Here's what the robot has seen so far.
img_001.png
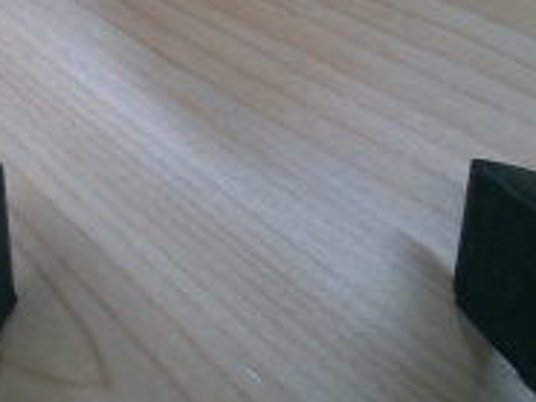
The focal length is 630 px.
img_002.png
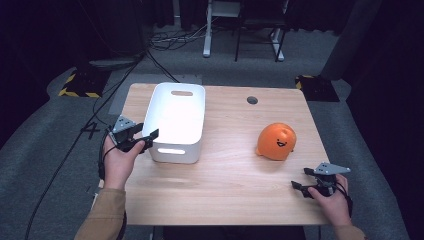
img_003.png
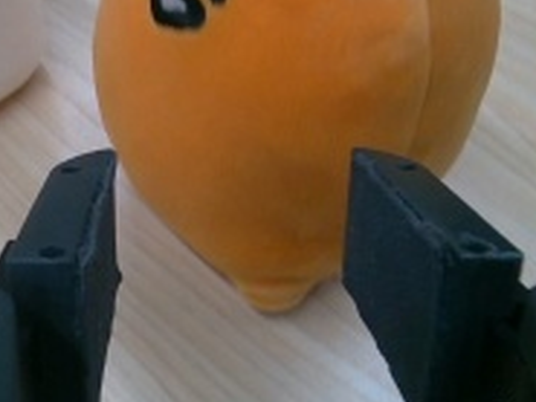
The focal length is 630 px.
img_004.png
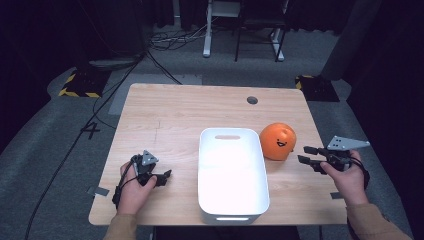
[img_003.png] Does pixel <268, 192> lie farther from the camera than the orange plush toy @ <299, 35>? Yes
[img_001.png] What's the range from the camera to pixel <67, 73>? 12.1 cm
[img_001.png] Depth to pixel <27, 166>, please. 11.1 cm
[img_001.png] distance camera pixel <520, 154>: 12.5 cm
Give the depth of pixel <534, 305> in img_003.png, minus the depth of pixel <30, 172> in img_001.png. -3.7 cm
